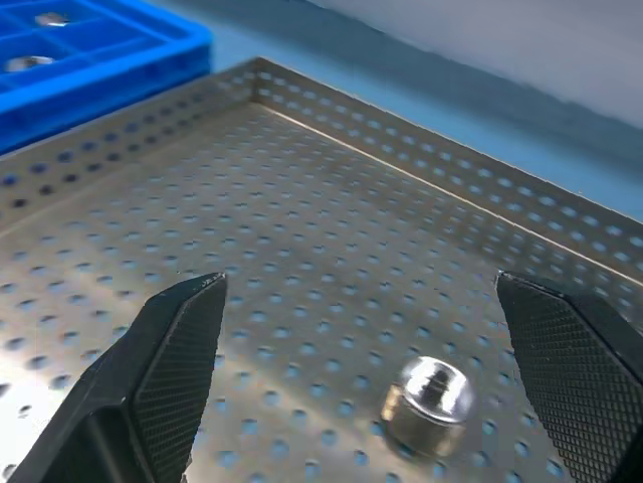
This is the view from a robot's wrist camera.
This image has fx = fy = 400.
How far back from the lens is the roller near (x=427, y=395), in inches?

7.3 in

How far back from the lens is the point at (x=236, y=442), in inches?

6.8 in

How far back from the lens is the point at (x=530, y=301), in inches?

3.4 in

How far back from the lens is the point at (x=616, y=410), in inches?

2.5 in

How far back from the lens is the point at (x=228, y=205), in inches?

10.9 in

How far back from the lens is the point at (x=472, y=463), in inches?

7.2 in

